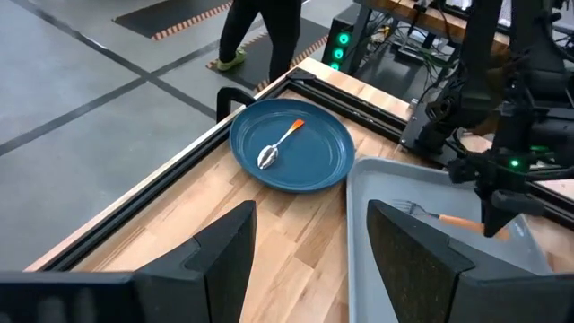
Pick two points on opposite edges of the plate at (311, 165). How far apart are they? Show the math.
True size ≈ 24.6 cm
Edges: (230, 145), (353, 145)
Apparent size = 353 - 230 = 123 px
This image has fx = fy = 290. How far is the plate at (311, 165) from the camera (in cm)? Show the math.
Depth = focal length * true size / apparent size = 290 * 24.6 / 123 = 58.0 cm
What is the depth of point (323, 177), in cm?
56.5
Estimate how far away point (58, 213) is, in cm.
135.2
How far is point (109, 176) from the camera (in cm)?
152.7
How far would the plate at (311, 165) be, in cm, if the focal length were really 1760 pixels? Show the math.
Depth = focal length * true size / apparent size = 1760 * 24.6 / 123 = 352.0 cm
